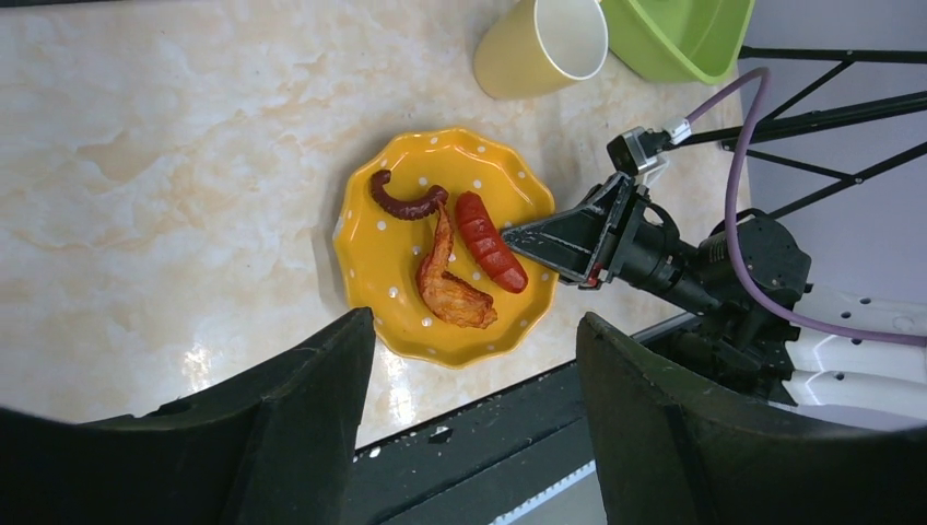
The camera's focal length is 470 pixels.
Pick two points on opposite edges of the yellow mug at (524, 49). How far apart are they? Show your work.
Real size ~ 11.2 cm
Edge pixels: (477, 49), (607, 49)
Apparent size = 607 - 477 = 130 px
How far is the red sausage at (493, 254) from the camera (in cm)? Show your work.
Real size ~ 9.3 cm
Edge pixels: (459, 198), (516, 292)
Apparent size = sqrt((516 - 459)**2 + (292 - 198)**2) = 110 px
Depth = focal length * real size / apparent size = 470 * 9.3 / 110 = 39.7 cm
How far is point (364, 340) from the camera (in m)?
0.138
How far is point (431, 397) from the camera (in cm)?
42.0
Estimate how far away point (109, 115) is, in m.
0.292
